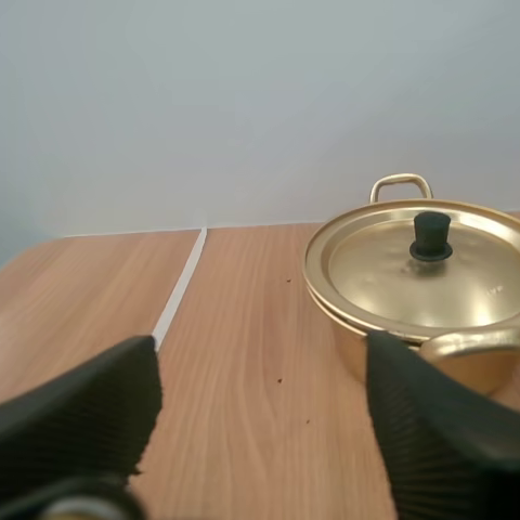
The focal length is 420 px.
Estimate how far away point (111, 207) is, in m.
0.493
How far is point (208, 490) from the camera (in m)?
0.228
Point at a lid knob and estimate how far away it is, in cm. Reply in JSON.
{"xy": [430, 248], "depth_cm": 27.1}
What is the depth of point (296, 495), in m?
0.223
